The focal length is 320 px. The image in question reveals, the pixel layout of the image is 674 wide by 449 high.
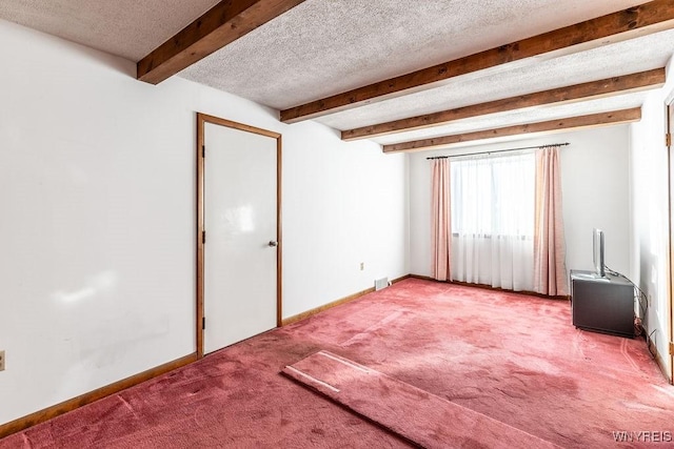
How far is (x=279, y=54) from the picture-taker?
7.40ft

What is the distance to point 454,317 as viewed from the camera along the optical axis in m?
3.80

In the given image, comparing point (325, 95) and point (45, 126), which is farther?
point (325, 95)

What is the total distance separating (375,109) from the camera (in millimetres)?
3535

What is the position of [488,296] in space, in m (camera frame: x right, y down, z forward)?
(2.23, 1.06, 4.74)

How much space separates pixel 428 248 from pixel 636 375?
11.7ft

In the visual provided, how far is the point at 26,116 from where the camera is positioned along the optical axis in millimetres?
1901

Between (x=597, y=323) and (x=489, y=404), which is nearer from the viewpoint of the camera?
(x=489, y=404)

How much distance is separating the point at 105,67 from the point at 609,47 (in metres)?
3.47

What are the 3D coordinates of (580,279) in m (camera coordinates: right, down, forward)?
(2.57, 0.58, 3.39)

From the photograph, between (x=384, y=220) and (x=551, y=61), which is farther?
(x=384, y=220)

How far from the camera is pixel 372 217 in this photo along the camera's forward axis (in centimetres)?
511

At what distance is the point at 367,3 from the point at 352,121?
228cm

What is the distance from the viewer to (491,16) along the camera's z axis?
183cm

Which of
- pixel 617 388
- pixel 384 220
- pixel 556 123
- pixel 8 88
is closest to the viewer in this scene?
pixel 8 88

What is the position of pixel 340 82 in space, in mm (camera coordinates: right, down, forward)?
(32, -1221, 2756)

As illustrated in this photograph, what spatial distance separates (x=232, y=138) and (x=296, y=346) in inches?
80.5

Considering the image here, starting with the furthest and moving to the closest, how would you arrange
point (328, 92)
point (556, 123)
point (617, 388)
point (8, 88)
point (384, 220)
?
1. point (384, 220)
2. point (556, 123)
3. point (328, 92)
4. point (617, 388)
5. point (8, 88)

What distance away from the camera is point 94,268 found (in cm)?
217

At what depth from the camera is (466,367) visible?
2562mm

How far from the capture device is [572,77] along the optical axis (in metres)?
2.68

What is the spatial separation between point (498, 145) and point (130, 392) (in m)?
5.43

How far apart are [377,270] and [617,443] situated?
143 inches
